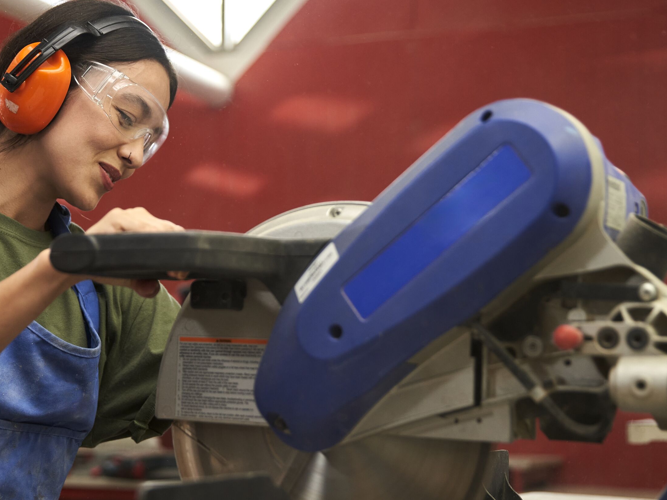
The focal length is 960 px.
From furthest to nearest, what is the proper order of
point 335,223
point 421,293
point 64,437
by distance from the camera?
1. point 64,437
2. point 335,223
3. point 421,293

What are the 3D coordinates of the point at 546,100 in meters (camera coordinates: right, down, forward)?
(0.97, -0.69, 4.54)

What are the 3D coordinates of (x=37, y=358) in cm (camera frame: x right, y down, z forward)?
(-40, 15, 126)

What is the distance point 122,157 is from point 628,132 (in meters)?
3.44

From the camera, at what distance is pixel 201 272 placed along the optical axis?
3.24 ft

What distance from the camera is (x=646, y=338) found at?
2.75 ft

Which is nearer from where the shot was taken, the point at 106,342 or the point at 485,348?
the point at 485,348

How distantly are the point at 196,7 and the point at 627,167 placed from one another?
2.05m

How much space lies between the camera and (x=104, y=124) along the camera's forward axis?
1.31m

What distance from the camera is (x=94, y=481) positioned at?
3847mm

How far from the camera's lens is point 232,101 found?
4.36 meters

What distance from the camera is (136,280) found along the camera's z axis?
1150 mm

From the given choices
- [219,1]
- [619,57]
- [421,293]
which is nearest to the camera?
[421,293]

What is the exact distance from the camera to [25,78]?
129cm

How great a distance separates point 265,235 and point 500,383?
322mm

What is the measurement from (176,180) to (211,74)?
0.54 meters

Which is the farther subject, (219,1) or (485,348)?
(219,1)

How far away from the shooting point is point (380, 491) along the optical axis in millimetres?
996

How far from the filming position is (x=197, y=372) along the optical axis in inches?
41.7

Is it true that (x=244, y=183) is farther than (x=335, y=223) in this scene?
Yes

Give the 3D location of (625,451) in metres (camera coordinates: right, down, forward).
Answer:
(1.25, 0.87, 4.27)

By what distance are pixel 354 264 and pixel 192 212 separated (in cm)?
343

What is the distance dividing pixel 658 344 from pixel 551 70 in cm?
380
